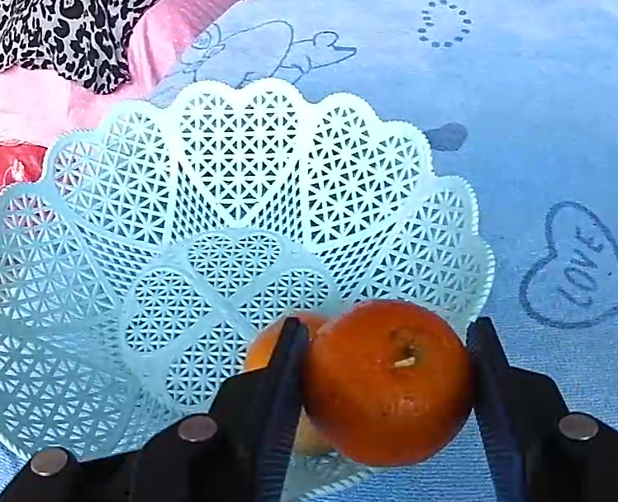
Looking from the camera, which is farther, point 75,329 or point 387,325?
point 75,329

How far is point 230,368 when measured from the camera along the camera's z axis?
21.3 cm

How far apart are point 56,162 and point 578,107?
339mm

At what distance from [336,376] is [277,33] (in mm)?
392

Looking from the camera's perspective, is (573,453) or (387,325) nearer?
(573,453)

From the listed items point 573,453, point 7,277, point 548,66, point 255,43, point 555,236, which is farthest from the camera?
point 255,43

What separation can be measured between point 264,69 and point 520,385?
0.357m

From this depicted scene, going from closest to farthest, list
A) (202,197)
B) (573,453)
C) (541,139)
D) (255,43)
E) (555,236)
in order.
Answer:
(573,453)
(555,236)
(202,197)
(541,139)
(255,43)

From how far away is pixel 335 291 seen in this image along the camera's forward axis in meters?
0.239

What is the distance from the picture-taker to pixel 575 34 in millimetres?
383

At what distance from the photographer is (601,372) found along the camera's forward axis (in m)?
0.185

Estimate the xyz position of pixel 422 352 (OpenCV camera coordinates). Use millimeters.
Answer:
(22, 21, 99)

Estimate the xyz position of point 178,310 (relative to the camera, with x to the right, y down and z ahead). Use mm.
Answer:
(-62, 28, 233)

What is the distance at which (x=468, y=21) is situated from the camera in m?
0.413

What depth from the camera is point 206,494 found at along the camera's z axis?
7.0cm

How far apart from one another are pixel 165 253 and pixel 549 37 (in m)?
0.365

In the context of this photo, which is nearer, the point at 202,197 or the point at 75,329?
the point at 75,329

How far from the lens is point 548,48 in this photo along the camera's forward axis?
375mm

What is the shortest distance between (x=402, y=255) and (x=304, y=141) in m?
0.084

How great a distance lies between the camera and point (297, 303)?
0.234 metres

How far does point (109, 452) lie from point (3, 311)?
0.251ft

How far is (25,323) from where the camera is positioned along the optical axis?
7.70 inches

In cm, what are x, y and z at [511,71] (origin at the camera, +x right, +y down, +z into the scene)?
(15.6, -14.0, 35.8)
